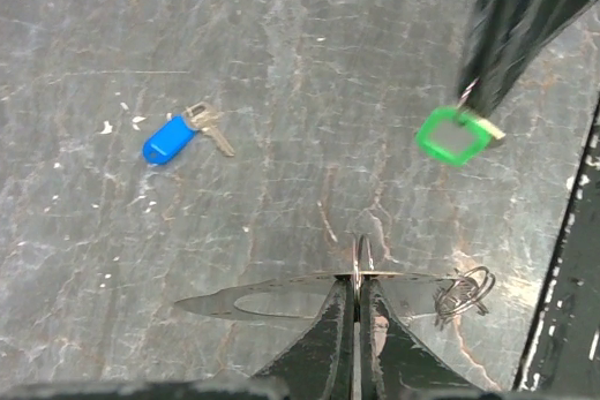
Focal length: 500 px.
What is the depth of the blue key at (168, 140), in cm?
37.5
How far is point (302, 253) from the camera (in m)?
0.358
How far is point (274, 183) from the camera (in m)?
0.372
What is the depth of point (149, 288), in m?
0.352
